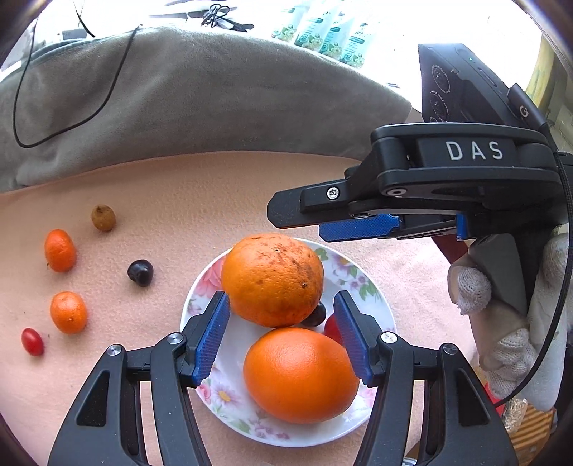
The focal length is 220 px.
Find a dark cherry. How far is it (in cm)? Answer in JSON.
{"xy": [140, 272], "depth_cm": 15.7}
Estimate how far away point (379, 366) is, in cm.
6.5
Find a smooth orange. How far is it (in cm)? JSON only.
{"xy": [301, 375], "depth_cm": 10.1}
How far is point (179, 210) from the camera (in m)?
0.228
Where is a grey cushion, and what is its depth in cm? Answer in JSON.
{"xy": [186, 93], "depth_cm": 19.3}
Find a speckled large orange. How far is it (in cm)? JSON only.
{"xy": [273, 279], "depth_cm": 13.1}
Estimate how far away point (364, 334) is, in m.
0.080
